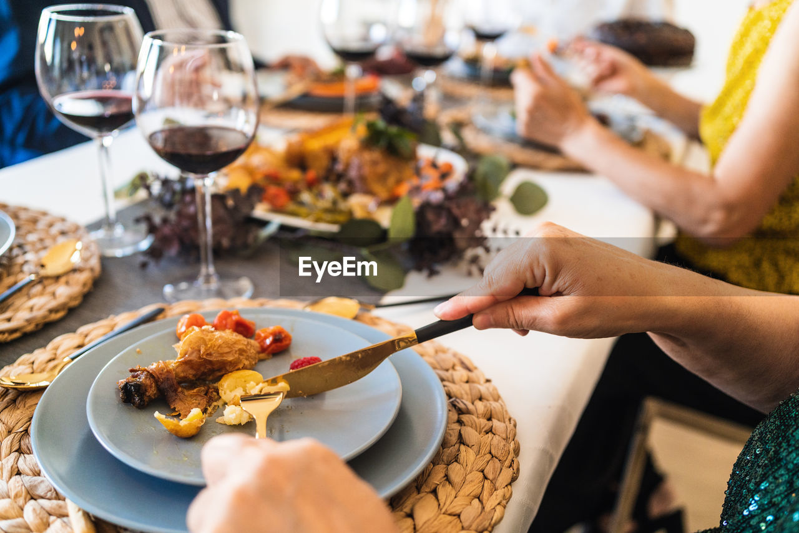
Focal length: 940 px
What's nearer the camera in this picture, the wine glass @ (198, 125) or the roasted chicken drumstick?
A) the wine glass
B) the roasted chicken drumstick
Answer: B) the roasted chicken drumstick
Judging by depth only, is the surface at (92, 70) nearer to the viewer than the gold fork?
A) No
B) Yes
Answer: A) No
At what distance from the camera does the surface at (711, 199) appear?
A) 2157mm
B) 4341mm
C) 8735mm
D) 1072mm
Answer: D) 1072mm
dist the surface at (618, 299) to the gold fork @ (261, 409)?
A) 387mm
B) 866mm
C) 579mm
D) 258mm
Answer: D) 258mm
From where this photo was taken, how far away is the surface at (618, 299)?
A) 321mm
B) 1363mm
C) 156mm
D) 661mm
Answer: D) 661mm
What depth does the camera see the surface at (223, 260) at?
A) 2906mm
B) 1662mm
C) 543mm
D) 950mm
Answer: D) 950mm
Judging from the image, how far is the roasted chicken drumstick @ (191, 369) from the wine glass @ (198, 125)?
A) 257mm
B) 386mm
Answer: A) 257mm
